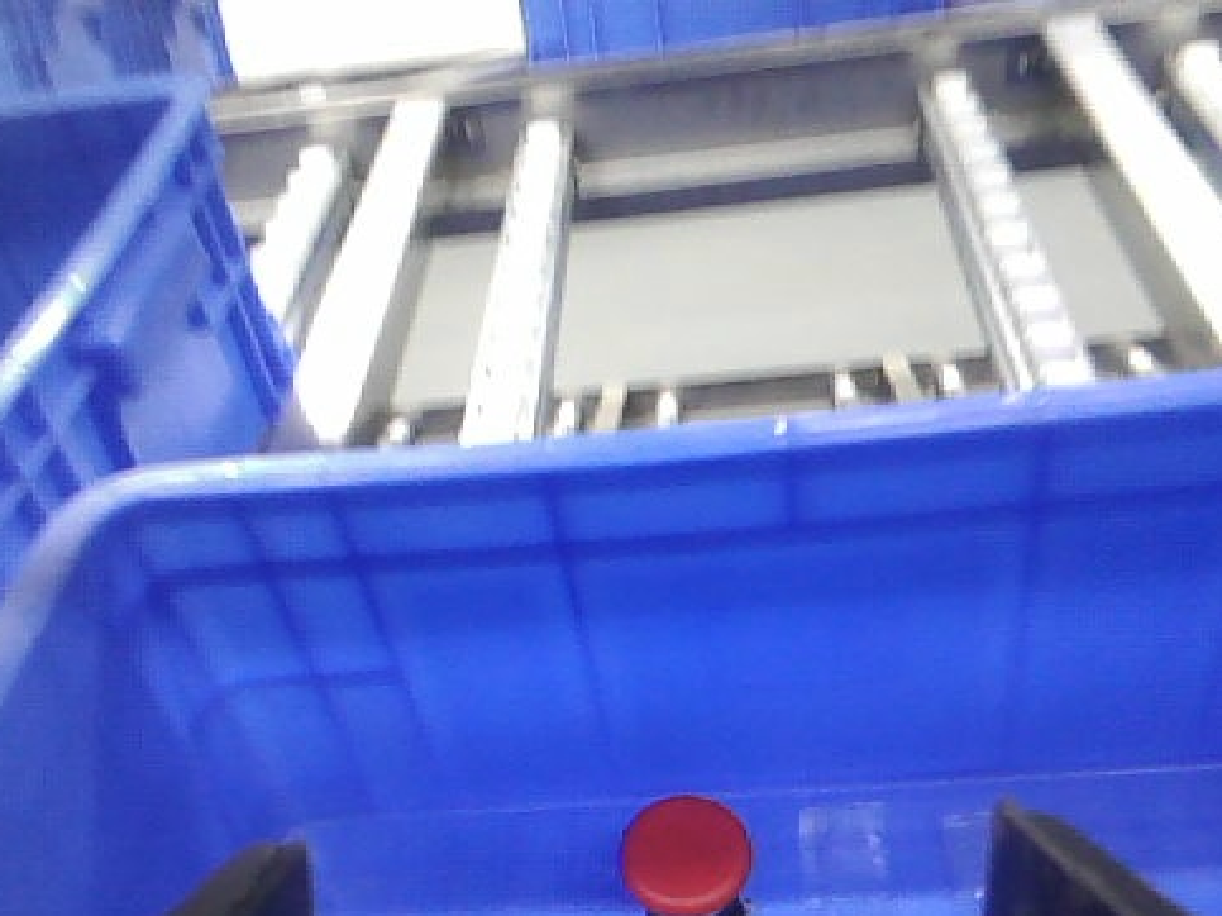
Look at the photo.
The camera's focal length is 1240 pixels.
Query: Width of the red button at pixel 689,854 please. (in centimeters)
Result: Roughly 3.7 cm.
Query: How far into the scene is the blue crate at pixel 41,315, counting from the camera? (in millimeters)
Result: I'd say 462 mm.
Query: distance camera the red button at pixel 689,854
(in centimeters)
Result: Estimated at 36.0 cm.
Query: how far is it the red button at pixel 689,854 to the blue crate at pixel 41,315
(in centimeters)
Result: About 31.0 cm, straight-line.
